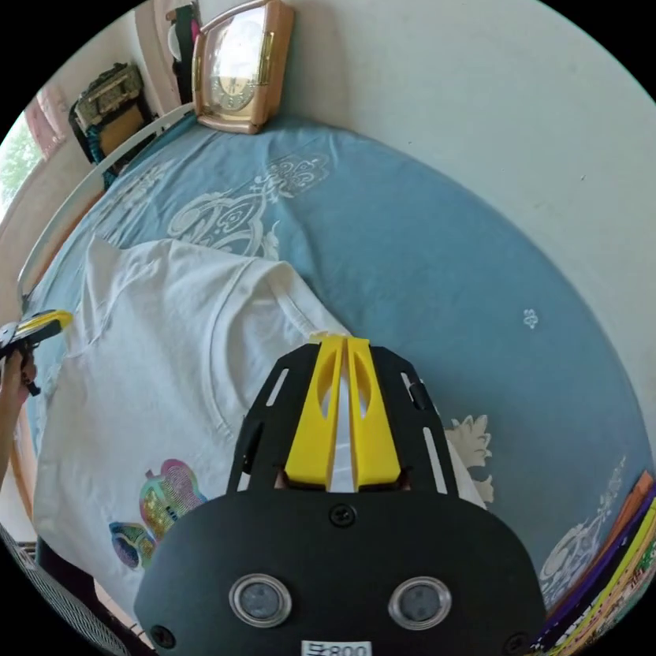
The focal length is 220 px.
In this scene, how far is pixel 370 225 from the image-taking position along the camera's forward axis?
303mm

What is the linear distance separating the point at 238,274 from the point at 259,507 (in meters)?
0.273

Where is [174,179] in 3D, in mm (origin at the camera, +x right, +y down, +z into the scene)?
(-396, -385, 419)

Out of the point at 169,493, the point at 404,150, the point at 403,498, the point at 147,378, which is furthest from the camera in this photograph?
the point at 404,150

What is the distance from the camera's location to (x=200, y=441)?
0.217 m

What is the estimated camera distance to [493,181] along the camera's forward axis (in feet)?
0.909

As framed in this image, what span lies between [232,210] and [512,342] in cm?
48.2

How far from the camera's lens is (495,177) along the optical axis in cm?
26.8

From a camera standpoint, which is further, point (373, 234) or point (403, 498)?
point (373, 234)

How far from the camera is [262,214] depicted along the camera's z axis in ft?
1.077

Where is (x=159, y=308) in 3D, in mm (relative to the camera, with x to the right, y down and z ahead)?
(-251, -33, 277)

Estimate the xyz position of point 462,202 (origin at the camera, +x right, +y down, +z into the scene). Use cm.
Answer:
(23.5, -23.1, 31.7)

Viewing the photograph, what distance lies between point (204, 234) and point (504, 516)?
61.6 cm

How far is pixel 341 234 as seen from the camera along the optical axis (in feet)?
0.983

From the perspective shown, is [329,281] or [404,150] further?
[404,150]

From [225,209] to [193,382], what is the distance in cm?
29.8

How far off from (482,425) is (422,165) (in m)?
0.474

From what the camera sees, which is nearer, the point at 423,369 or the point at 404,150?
the point at 423,369

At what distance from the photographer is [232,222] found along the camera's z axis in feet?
1.084

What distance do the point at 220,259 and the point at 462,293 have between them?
33.4cm

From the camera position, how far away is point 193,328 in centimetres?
26.1

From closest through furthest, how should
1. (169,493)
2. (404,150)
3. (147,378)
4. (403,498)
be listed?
(403,498) → (169,493) → (147,378) → (404,150)

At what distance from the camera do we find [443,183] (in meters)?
0.337
